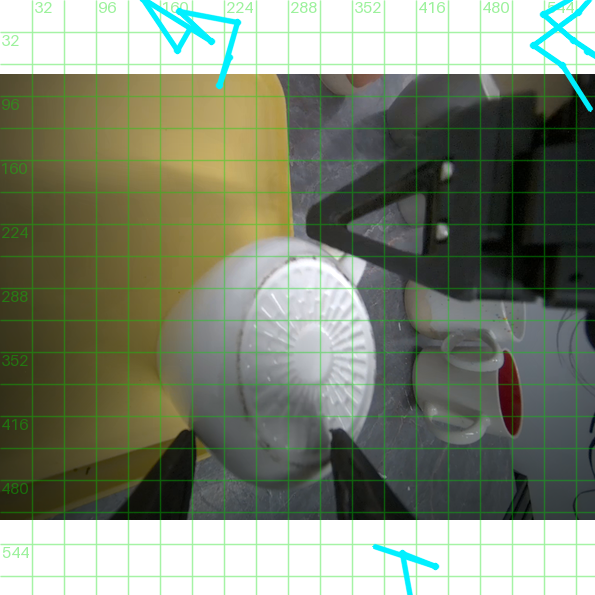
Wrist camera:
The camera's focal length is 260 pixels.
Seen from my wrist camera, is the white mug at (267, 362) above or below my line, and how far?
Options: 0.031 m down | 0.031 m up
0.031 m up
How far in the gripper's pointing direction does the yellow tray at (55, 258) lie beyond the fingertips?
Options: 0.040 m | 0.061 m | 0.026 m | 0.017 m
0.061 m
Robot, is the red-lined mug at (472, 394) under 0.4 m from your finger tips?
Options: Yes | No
Yes
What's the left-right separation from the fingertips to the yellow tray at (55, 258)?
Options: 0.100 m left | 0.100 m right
0.100 m left
